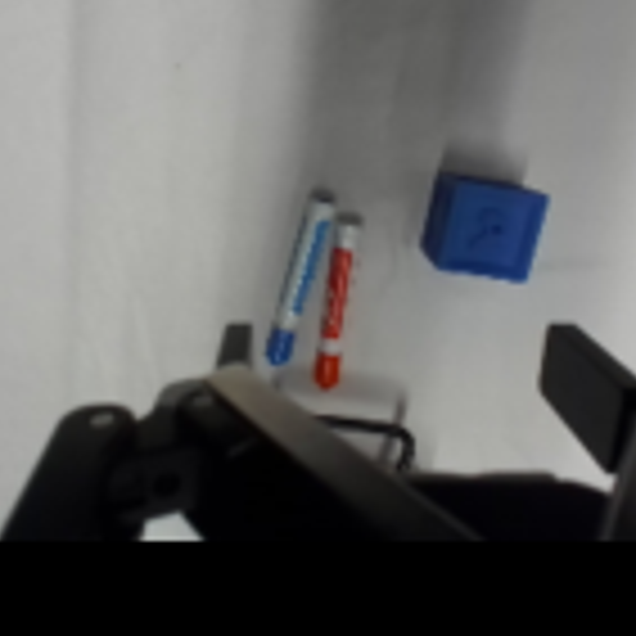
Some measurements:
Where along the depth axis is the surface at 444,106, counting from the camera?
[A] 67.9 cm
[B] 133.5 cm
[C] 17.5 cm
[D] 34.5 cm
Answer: [D]
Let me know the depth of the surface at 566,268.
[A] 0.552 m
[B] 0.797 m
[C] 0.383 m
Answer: [C]
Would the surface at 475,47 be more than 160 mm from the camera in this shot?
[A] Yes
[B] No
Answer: [A]
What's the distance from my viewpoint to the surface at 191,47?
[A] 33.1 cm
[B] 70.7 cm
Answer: [A]
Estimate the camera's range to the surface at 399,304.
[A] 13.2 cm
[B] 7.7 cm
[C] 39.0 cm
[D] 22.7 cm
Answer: [C]
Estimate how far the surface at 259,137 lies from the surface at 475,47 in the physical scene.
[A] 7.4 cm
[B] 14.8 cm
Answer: [B]
